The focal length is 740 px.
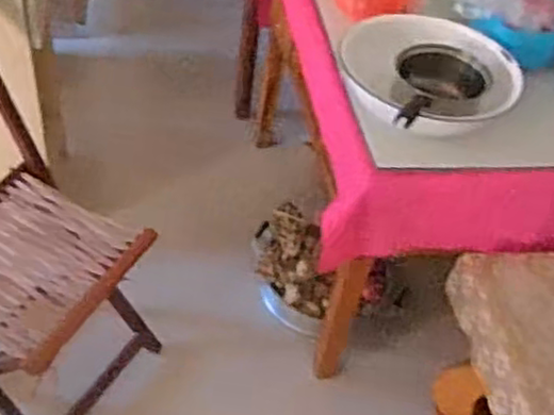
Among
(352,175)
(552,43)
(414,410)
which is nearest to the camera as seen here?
(352,175)

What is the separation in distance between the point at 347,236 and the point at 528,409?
0.387 metres

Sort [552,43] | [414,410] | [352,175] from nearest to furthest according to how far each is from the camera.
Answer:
[352,175]
[552,43]
[414,410]

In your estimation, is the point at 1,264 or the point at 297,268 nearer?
the point at 1,264

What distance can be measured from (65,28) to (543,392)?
6.252 ft

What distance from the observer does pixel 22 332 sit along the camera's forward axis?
4.302ft

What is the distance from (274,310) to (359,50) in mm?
726

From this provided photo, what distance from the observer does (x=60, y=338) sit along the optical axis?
48.21 inches

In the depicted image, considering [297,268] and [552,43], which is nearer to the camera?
[552,43]

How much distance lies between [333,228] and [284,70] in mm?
806

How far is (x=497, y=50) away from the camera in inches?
51.05

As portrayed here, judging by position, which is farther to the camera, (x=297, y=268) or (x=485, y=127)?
(x=297, y=268)

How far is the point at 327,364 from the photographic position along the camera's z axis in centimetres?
162.3

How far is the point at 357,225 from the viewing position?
49.71 inches

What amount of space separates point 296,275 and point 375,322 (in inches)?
8.78

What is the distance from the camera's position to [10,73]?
1.400 metres

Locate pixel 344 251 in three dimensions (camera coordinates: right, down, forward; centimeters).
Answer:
(11.5, 7.7, 129.7)

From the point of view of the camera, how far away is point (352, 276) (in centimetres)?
142.3

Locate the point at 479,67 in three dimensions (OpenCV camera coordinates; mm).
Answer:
(336, -234, 1291)

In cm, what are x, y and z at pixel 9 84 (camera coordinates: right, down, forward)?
(-52.1, -24.0, 139.4)

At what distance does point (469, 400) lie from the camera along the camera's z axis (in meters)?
1.536

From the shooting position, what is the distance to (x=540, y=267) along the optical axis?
1293mm

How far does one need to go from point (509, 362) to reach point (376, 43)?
1.845 ft
